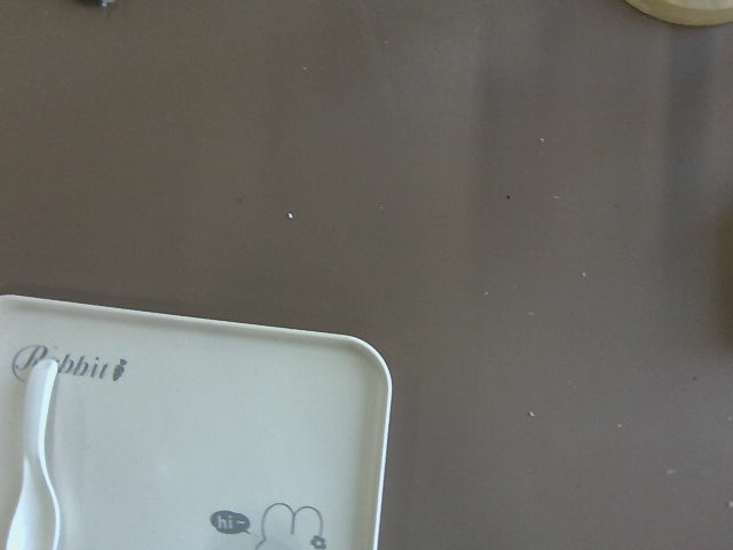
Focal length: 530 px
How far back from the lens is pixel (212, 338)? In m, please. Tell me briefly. Looking through the camera, pixel (212, 338) is about 0.371 m away.
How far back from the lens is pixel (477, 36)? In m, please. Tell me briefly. Looking through the camera, pixel (477, 36) is about 0.356 m away.
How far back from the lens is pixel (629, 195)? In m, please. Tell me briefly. Looking through the camera, pixel (629, 195) is about 0.347 m away.
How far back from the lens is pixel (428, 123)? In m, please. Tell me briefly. Looking through the camera, pixel (428, 123) is about 0.359 m away.
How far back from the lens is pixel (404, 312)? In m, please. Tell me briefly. Looking through the camera, pixel (404, 312) is about 0.361 m away.
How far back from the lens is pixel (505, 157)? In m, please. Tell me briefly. Looking through the camera, pixel (505, 157) is about 0.354 m away.
